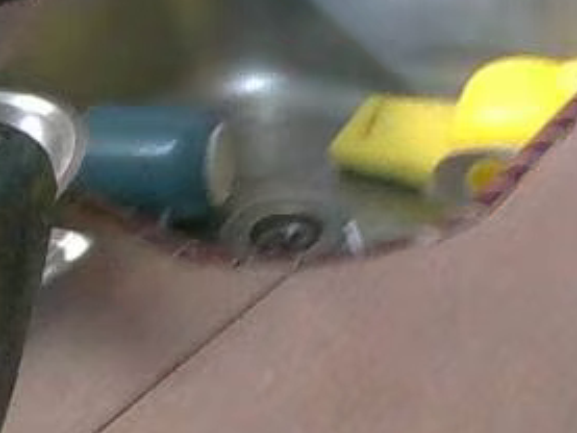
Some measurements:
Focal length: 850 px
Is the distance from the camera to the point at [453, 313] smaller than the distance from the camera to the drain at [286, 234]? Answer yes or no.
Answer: yes
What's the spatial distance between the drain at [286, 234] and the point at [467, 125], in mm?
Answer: 138
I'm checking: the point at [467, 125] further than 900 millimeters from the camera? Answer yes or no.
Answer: no
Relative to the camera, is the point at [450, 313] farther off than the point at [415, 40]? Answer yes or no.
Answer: no
